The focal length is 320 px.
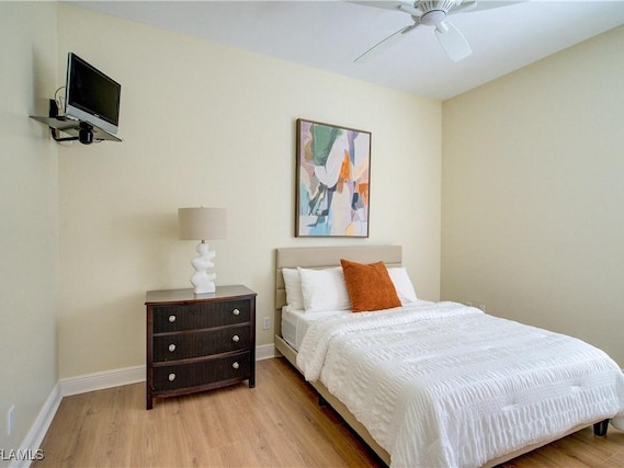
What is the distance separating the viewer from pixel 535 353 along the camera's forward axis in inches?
72.0

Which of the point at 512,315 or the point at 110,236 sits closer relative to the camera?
the point at 110,236

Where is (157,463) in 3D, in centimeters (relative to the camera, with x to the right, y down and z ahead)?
(-83, 123, 174)

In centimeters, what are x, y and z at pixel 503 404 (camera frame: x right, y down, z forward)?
(94, 83, 154)

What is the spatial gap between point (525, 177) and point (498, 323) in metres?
1.70

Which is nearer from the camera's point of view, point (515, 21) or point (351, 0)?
point (351, 0)

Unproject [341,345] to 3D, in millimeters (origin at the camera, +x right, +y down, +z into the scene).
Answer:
(190, 712, 2041)

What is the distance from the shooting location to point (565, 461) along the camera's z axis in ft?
5.71

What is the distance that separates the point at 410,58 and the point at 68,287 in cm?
356

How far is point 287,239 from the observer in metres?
3.26

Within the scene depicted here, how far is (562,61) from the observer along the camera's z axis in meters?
2.92

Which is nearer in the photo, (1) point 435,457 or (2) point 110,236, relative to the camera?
(1) point 435,457

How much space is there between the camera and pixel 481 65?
319cm

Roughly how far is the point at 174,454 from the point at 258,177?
221cm

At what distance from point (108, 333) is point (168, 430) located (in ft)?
3.27

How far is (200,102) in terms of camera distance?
2853 mm

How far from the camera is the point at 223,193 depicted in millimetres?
2947

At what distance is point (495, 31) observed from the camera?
8.63 feet

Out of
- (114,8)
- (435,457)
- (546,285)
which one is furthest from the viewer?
(546,285)

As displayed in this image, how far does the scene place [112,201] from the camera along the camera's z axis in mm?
2568

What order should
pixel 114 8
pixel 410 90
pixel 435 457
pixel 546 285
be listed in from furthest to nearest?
pixel 410 90
pixel 546 285
pixel 114 8
pixel 435 457

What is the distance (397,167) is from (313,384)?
2698 millimetres

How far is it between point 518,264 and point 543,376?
6.36 feet
